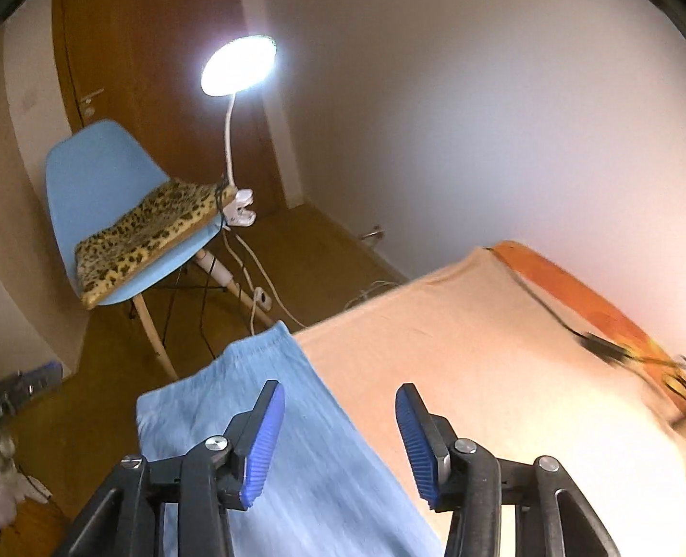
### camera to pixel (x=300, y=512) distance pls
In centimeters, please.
17.6

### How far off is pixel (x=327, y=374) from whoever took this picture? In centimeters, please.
31.3

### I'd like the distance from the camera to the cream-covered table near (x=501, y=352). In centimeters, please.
29.6

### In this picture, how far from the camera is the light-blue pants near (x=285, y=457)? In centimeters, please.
21.2

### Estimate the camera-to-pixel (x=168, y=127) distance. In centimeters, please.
107.3

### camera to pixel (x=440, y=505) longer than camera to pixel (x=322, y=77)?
no

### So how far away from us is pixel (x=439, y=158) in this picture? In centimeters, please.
59.2

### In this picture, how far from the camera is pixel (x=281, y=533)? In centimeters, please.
16.0

